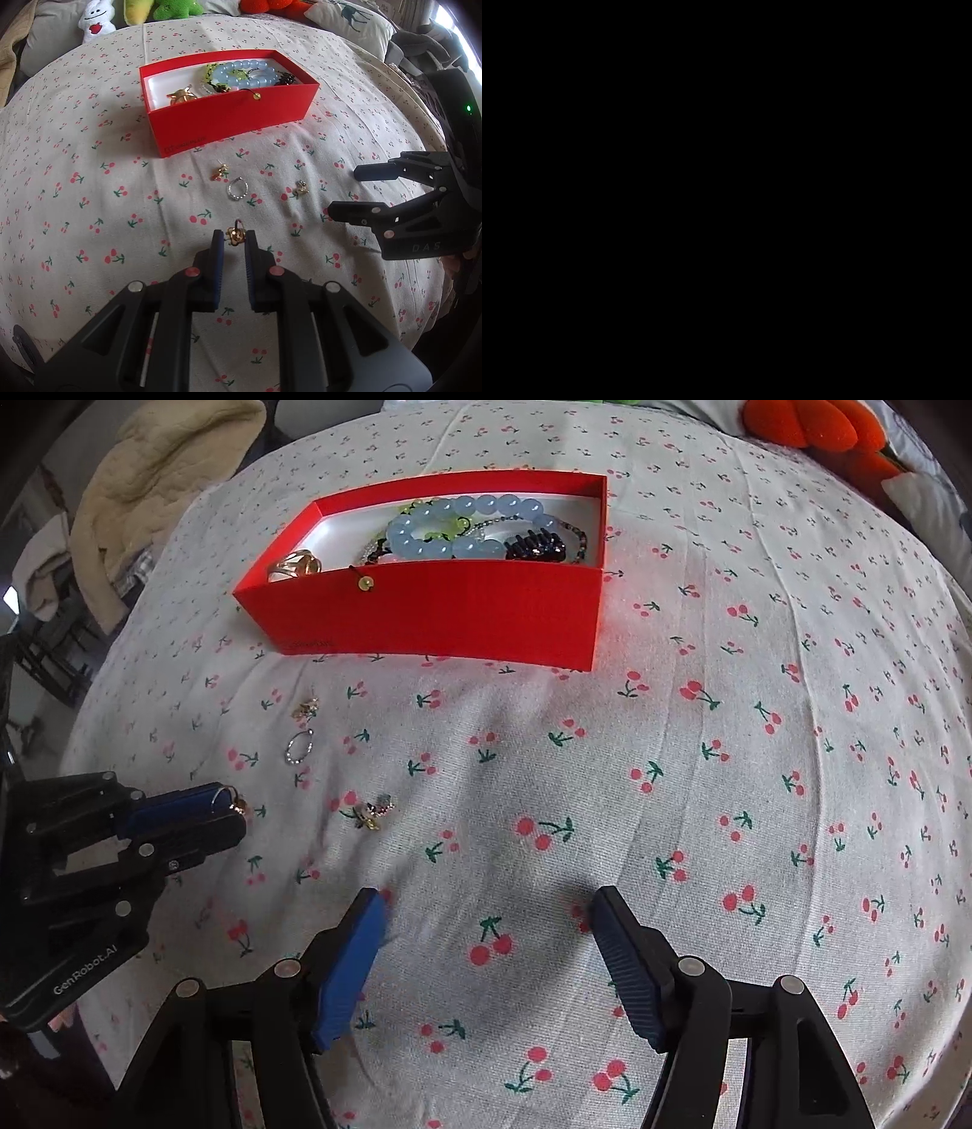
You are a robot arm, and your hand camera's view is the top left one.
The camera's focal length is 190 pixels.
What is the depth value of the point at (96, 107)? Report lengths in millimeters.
180 millimeters.
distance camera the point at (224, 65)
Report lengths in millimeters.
174 millimeters.
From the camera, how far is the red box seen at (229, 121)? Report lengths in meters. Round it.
0.16 meters.
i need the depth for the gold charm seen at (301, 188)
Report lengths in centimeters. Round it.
16 centimeters.
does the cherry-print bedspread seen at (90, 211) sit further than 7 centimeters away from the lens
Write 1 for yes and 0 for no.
1
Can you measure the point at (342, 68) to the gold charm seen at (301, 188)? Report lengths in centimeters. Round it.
41 centimeters.
